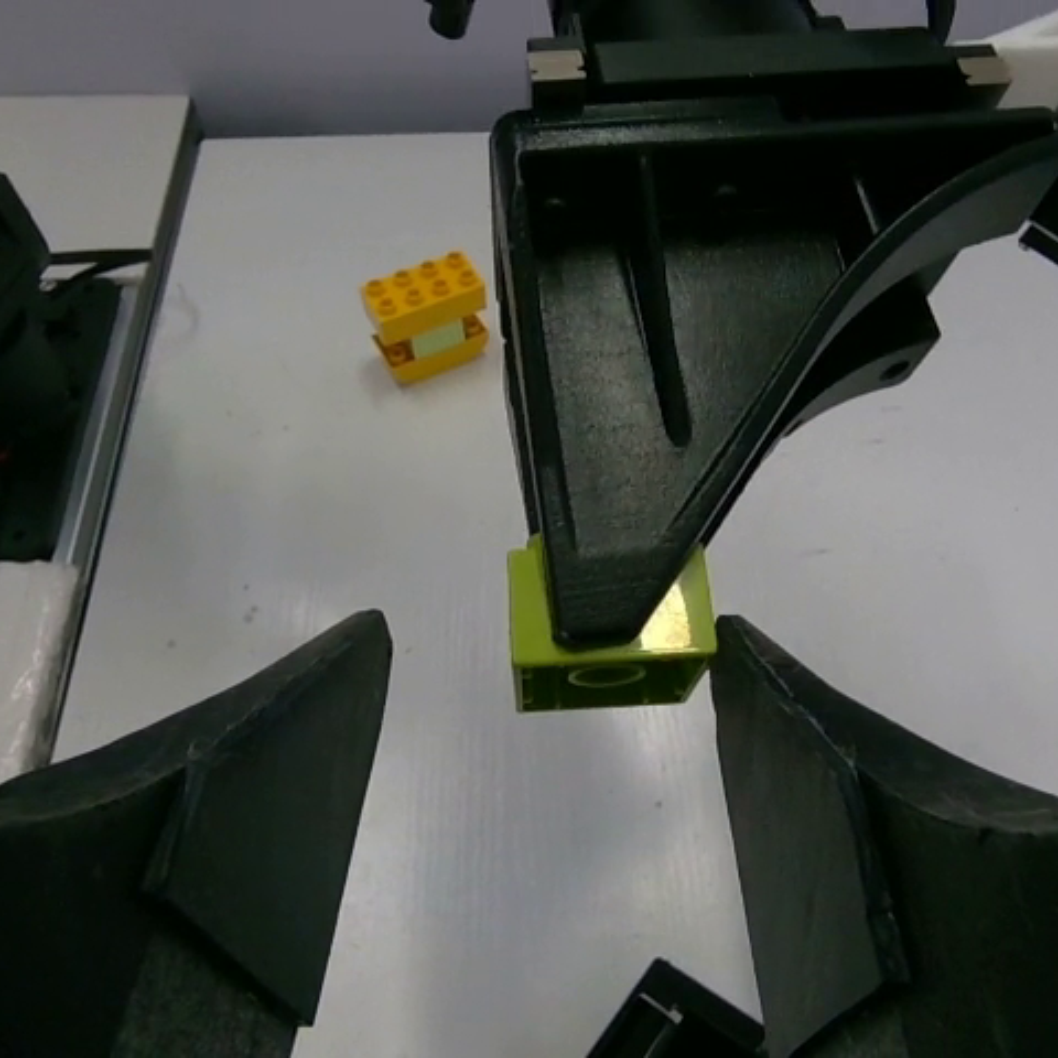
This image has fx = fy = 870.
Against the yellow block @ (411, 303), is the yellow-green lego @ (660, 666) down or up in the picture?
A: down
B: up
A
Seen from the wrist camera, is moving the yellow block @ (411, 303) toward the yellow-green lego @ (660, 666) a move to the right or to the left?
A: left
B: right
B
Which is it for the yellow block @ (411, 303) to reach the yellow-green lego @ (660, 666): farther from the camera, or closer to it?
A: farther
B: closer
B
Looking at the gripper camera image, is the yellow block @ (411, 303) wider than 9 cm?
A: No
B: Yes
A
